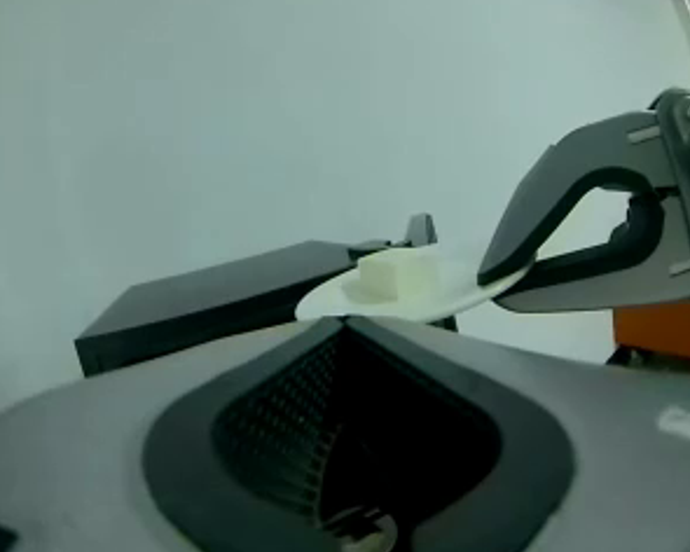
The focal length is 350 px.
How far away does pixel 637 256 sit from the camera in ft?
0.482

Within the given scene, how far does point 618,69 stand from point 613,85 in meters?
0.146

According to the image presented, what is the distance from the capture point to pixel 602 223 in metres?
1.350

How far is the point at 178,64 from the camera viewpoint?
2.059 feet

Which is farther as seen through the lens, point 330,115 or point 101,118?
point 330,115

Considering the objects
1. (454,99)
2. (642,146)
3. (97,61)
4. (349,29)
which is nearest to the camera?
(642,146)

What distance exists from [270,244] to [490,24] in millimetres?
1055

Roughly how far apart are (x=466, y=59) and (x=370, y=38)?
1.165 feet

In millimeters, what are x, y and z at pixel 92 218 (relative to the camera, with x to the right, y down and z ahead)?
(-509, -85, 620)

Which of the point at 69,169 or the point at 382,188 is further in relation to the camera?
the point at 382,188

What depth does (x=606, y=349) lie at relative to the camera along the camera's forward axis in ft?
4.848

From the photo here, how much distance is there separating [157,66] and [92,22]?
0.631 feet

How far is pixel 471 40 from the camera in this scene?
3.082 ft

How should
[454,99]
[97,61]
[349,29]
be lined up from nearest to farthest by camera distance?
[97,61], [349,29], [454,99]

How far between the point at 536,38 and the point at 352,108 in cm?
92.3

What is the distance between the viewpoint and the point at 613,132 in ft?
0.433

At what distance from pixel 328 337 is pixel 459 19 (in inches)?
47.96

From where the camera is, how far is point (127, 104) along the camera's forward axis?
0.603 meters

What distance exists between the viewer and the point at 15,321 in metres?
0.574

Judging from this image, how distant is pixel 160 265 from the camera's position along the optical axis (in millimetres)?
696

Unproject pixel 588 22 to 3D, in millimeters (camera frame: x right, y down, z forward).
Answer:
(1225, -1115, 1212)

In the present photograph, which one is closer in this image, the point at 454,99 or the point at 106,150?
the point at 106,150

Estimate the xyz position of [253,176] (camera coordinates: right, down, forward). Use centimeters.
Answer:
(-20.3, -21.3, 74.3)
